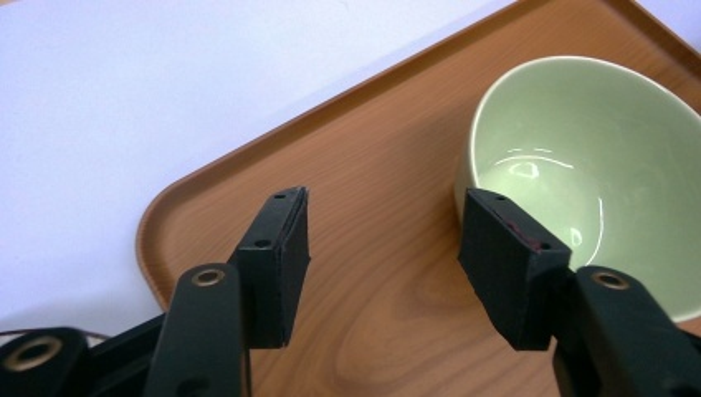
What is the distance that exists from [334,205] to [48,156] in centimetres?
15.6

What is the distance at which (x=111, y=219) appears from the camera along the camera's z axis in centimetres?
18.4

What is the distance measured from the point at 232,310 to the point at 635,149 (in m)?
0.212

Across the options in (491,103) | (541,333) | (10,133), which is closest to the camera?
(541,333)

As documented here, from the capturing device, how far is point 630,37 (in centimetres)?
27.1

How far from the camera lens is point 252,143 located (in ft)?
0.644

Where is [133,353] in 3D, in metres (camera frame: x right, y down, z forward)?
(-0.040, 0.028, 0.065)

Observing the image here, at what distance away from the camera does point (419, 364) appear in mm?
174

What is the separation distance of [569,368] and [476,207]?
41 millimetres

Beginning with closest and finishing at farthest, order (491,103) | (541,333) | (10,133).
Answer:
(541,333) → (491,103) → (10,133)

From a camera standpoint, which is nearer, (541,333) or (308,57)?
(541,333)

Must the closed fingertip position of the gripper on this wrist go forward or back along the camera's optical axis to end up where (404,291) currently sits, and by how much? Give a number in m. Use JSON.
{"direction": "forward", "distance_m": 0.072}

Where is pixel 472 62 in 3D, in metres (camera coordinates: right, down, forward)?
(0.084, -0.095, 0.248)

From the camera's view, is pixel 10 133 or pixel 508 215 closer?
pixel 508 215

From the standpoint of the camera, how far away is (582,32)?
268mm

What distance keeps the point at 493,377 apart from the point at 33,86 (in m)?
0.296

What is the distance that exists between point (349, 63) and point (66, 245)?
19.0cm

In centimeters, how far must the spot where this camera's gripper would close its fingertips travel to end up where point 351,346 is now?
8.8

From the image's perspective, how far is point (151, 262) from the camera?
171 millimetres

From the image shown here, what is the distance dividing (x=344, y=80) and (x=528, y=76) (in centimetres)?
10.9

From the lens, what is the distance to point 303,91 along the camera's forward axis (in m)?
0.225

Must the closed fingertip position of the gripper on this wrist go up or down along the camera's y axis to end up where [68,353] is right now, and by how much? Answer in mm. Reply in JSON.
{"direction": "down", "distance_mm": 17}

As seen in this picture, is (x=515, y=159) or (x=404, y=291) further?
(x=515, y=159)

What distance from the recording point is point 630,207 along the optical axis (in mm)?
188

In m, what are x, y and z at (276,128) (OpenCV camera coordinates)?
(-0.041, -0.040, 0.202)

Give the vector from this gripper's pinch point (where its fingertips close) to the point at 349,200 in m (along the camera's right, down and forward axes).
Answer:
(-0.010, -0.006, 0.087)

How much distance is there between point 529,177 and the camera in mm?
209
